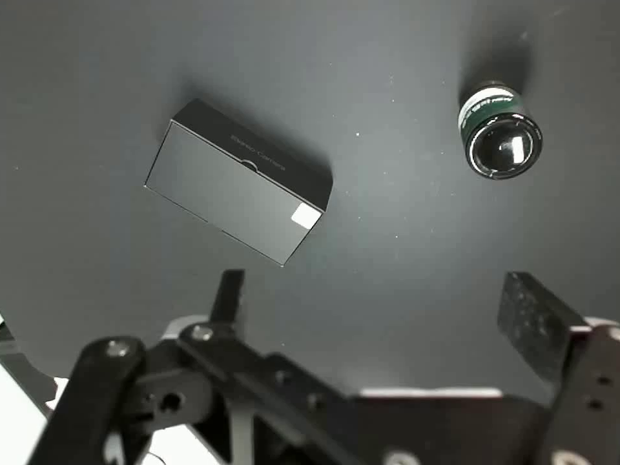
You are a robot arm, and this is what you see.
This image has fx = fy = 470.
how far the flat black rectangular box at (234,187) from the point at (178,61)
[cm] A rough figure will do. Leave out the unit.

16

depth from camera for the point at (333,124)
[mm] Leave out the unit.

566

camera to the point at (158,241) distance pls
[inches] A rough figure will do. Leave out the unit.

28

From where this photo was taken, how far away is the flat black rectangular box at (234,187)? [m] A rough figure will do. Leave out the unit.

0.55

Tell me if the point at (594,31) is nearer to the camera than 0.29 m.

no

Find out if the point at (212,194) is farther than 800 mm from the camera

no

